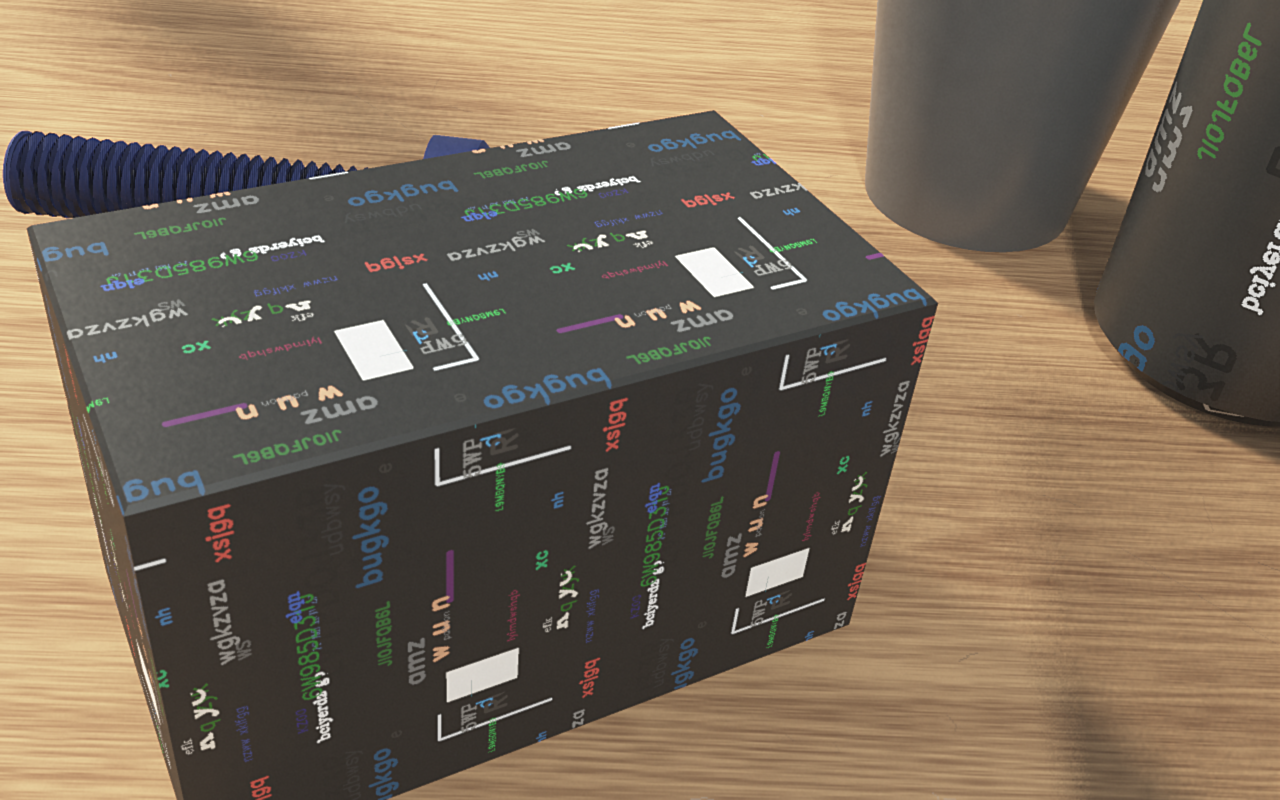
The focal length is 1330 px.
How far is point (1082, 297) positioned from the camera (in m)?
0.34

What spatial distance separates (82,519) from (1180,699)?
207 mm

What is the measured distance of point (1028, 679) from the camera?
9.50 inches

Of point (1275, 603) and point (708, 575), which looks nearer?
point (708, 575)

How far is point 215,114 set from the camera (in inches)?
14.96

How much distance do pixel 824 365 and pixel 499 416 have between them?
0.05 meters

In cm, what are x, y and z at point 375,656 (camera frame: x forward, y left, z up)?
(18.7, 3.7, -3.6)

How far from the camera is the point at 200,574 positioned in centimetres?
16.2

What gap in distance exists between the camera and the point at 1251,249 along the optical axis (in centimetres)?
27.9

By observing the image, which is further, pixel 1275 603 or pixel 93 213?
pixel 93 213

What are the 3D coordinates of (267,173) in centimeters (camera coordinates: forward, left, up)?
(30.4, 8.5, 5.2)

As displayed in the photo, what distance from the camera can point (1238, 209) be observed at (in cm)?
27.8

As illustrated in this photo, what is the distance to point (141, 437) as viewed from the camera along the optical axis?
161 millimetres

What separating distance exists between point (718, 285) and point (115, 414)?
86 mm

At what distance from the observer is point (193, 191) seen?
303 millimetres

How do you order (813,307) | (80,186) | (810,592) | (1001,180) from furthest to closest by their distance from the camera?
(1001,180), (80,186), (810,592), (813,307)

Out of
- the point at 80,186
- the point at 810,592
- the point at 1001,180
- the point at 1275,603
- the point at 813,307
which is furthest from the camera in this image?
the point at 1001,180

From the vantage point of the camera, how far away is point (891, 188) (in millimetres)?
361

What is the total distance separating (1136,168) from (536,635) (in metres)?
0.28

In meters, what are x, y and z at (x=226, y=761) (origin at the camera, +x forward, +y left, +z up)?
(0.185, 0.058, -0.051)

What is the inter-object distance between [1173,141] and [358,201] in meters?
0.18
